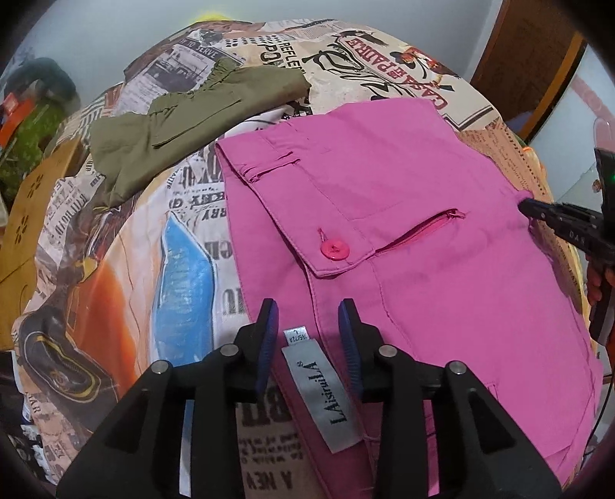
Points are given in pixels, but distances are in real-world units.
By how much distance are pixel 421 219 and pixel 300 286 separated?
94 millimetres

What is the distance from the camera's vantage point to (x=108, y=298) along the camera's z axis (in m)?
0.14

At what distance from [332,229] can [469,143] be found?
0.973ft

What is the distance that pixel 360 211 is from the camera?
0.15 metres

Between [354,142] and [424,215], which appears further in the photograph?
[354,142]

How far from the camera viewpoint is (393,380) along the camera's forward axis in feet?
0.20

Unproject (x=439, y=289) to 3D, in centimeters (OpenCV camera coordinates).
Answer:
(8.0, 2.6, 12.7)

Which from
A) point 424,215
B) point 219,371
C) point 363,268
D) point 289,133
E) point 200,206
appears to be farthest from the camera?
point 289,133

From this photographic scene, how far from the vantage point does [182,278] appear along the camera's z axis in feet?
0.44

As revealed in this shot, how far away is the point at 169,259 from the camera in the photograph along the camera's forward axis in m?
0.14

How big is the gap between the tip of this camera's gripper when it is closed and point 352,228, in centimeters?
5.5

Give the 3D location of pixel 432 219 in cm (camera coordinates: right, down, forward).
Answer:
(8.8, -2.0, 15.1)

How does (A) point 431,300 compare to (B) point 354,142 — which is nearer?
(A) point 431,300

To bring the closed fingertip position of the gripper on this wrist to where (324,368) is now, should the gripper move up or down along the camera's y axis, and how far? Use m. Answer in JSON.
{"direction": "down", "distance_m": 0.020}

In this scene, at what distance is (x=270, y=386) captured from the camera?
0.10m

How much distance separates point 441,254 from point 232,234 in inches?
5.31

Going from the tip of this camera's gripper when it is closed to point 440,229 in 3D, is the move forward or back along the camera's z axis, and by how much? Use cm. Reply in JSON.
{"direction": "forward", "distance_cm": 2.0}

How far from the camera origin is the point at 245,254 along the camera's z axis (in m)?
0.13

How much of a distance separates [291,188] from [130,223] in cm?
14.2

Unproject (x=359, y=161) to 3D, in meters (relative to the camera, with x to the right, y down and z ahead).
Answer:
(0.044, -0.073, 0.191)

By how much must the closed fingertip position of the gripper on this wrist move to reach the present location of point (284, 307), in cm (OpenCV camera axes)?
(-1.2, -0.5, -1.5)

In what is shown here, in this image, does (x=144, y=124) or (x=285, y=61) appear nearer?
(x=144, y=124)

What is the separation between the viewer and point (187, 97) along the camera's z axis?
26.6 centimetres

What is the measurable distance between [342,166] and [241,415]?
0.18 meters

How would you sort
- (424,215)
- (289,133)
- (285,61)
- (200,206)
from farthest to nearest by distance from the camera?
(285,61), (289,133), (200,206), (424,215)

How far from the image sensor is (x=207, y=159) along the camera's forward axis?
0.646 feet

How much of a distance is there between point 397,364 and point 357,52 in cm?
51.3
